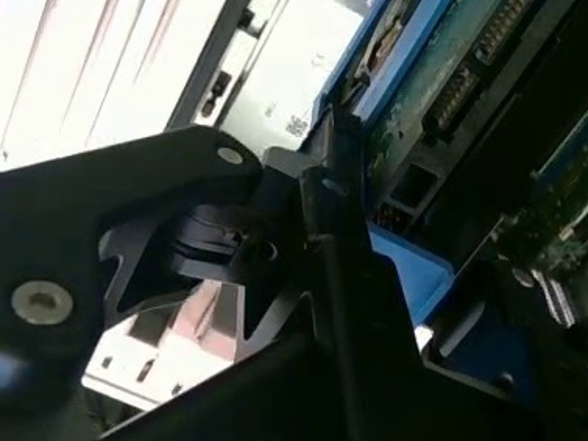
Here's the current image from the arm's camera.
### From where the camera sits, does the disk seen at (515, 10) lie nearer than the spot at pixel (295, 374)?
no

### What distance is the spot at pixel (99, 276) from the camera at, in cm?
8 centimetres

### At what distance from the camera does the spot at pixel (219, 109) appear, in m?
0.33 metres

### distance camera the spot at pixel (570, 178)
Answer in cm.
45 centimetres

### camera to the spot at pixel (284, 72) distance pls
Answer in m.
0.32 metres

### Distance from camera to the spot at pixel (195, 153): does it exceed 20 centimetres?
no

